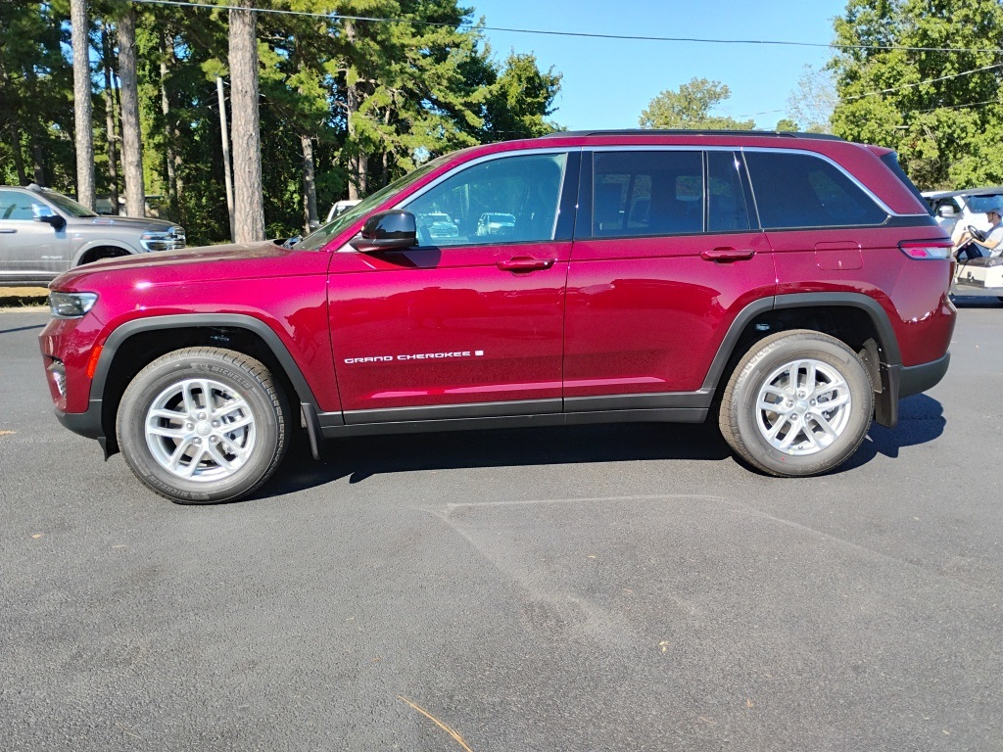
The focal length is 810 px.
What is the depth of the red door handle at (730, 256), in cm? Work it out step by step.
Edge pixels: (700, 255), (754, 255)
Actual span ≈ 26.3 cm
Apparent span = 754 - 700 = 54 px
Distance from the camera = focal length · actual span / apparent span = 810 · 26.3 / 54 = 394.5 cm
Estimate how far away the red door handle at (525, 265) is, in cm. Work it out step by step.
Edge pixels: (497, 264), (553, 264)
Actual span ≈ 26.6 cm
Apparent span = 553 - 497 = 56 px
Distance from the camera = focal length · actual span / apparent span = 810 · 26.6 / 56 = 384.8 cm
